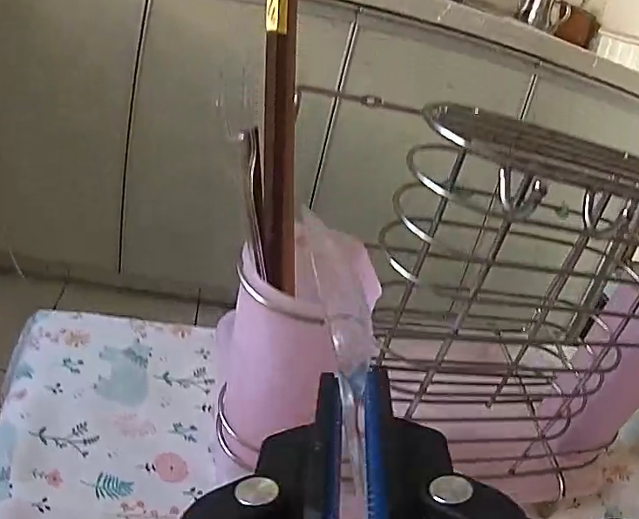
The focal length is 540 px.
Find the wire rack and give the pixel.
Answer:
(534, 267)

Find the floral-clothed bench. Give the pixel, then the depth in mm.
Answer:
(90, 424), 312 mm

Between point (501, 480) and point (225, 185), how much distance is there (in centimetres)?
89.3

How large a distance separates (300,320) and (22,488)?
20.2 centimetres

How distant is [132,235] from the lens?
1134mm

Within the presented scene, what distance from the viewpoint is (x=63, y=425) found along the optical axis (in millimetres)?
304

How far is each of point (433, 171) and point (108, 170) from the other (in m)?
0.685

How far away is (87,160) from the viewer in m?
1.031

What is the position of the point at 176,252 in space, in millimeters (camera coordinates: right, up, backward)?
(-317, 16, -1164)

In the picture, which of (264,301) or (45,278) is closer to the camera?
(264,301)

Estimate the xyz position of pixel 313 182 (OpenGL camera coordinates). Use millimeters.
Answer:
(-13, 160, -1107)

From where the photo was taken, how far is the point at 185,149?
1.042 metres

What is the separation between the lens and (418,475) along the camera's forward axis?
8.8 cm

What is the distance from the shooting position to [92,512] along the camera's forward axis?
0.262m

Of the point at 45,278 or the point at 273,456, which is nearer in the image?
the point at 273,456

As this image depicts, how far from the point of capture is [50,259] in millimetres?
1146

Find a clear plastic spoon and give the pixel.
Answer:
(343, 320)

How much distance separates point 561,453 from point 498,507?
27.8 cm

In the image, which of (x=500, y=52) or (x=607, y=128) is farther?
(x=607, y=128)

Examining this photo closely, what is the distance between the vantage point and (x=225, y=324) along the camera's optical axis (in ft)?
1.294
